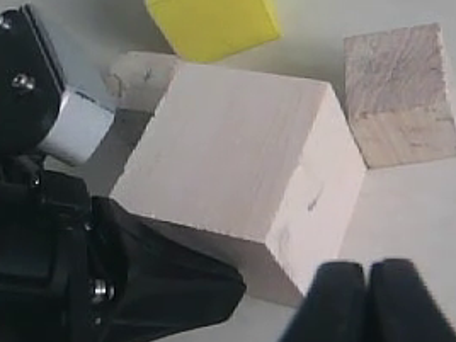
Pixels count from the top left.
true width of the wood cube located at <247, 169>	110 millimetres
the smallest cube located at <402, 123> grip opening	50 millimetres
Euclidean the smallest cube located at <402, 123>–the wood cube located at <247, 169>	85 millimetres
